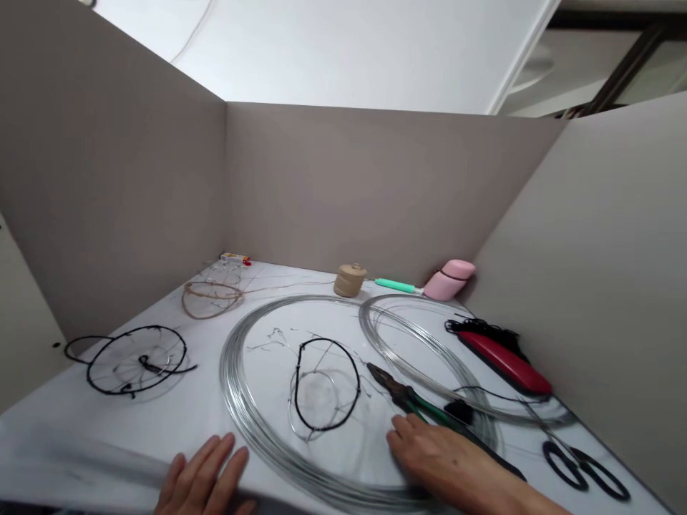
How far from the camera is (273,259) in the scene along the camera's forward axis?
3.138ft

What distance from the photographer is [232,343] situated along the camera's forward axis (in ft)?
1.301

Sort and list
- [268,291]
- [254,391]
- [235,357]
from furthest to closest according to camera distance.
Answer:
[268,291], [235,357], [254,391]

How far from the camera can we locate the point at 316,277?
76.0cm

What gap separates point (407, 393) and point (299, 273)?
1.605 ft

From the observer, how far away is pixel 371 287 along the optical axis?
0.779 m

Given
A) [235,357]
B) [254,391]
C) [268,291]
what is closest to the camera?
[254,391]

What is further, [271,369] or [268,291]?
[268,291]

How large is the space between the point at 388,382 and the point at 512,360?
282 mm

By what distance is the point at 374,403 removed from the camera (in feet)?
1.241

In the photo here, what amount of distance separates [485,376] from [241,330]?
0.473m

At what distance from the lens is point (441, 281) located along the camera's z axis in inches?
30.29

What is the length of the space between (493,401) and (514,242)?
46.7 centimetres

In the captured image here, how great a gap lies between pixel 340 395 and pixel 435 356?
239 mm

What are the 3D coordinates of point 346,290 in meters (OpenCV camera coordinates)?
(0.002, 0.124, 0.669)

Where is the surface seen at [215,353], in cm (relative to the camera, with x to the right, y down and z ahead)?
(-22.5, 22.8, 36.5)

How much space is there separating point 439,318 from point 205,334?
22.78 inches

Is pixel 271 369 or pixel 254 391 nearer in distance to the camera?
pixel 254 391

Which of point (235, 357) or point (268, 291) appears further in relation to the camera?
point (268, 291)

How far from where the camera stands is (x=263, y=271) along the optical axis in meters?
0.726

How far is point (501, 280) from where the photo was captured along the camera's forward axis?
0.685m

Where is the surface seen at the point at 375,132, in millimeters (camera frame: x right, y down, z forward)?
(186, -1075, 1547)

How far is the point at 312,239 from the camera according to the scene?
118.9 cm
